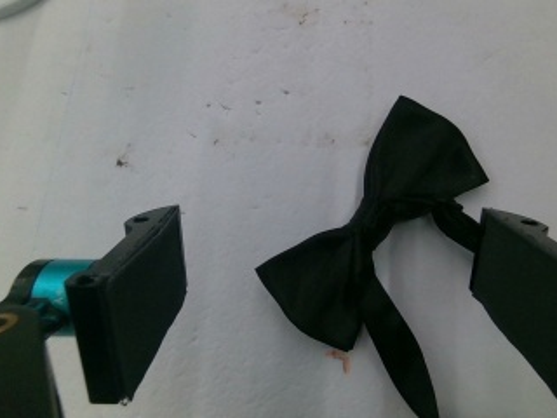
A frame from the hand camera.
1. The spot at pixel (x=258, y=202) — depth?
0.172 meters
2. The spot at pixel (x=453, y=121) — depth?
0.161 meters
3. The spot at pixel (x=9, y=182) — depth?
0.203 meters
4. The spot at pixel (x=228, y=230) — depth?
0.172 meters
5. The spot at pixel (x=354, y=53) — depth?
0.178 meters
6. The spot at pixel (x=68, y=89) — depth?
0.209 meters
